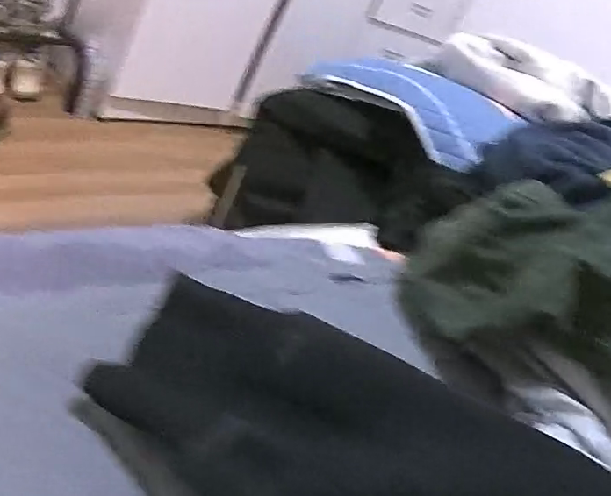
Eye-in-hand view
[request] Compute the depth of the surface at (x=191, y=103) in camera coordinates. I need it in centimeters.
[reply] 186.6 centimeters.
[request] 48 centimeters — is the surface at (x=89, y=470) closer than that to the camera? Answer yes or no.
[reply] Yes.
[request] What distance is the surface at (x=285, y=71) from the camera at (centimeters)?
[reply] 197.7 centimeters.
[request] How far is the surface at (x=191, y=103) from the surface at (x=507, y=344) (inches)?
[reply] 64.4 inches.
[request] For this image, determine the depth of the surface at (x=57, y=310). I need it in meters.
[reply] 0.308 meters.
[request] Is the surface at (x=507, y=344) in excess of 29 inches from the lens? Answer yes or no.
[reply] No.
